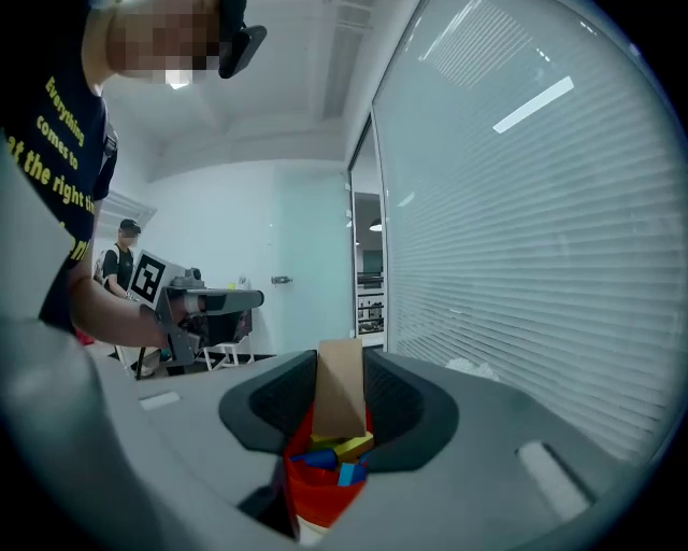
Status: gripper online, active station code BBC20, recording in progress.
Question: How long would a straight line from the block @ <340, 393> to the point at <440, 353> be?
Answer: approx. 56.4 cm

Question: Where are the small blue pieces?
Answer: In the red container

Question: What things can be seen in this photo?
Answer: There are two people, a hand-held device with a black and white marker, gripper jaws, a tan block, a red container with colourful pieces, a door and a glass wall with blinds.

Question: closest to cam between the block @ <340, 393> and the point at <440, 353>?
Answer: the block @ <340, 393>

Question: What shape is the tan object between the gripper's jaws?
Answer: A rectangular block

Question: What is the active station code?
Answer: BBC20

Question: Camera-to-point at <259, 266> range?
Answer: approx. 167.8 cm

